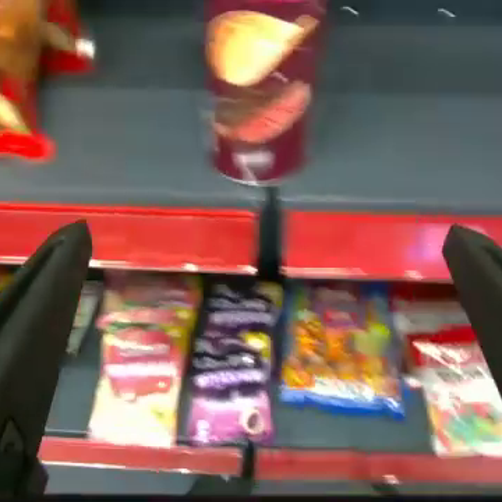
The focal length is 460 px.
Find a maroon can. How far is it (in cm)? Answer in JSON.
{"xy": [262, 32], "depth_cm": 22.7}
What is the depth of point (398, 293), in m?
0.744
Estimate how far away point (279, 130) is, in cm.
26.6
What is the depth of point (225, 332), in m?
0.686
